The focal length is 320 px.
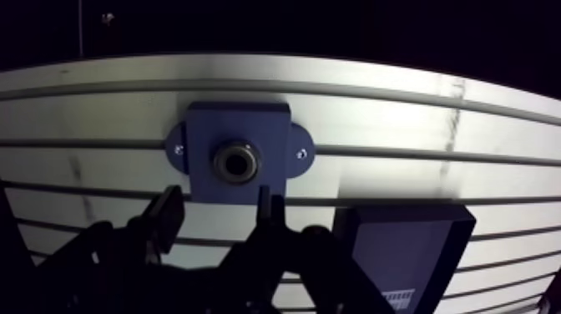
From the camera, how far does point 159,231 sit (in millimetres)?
136

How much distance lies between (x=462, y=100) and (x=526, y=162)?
4.96 inches

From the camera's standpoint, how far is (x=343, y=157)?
10.33 inches

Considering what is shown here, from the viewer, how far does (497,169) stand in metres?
0.272

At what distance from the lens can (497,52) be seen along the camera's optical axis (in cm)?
81.1

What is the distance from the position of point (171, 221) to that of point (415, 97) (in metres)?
0.211

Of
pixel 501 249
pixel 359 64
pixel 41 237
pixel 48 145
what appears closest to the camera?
pixel 359 64

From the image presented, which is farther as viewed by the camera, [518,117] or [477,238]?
[477,238]

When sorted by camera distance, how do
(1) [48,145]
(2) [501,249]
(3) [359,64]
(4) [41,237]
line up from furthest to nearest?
(2) [501,249], (4) [41,237], (1) [48,145], (3) [359,64]

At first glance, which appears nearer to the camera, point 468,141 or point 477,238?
point 468,141

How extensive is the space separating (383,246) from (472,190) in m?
0.109

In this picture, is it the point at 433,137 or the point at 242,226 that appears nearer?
the point at 433,137

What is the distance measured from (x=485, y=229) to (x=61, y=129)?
45.3cm

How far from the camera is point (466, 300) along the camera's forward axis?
36.3 cm

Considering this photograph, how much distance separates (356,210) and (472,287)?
0.245 m

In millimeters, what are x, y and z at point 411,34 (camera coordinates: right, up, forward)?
(375, 367, 785)

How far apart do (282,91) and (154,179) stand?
133mm

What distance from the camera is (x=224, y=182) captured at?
0.783 feet

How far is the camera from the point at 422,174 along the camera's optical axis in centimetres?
27.2

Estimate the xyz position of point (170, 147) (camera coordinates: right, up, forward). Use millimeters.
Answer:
(-84, 14, 244)

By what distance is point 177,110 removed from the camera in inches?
9.52

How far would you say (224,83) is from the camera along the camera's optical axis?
0.238m

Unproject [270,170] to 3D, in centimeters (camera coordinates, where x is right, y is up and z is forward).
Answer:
(-0.5, -0.4, 23.9)
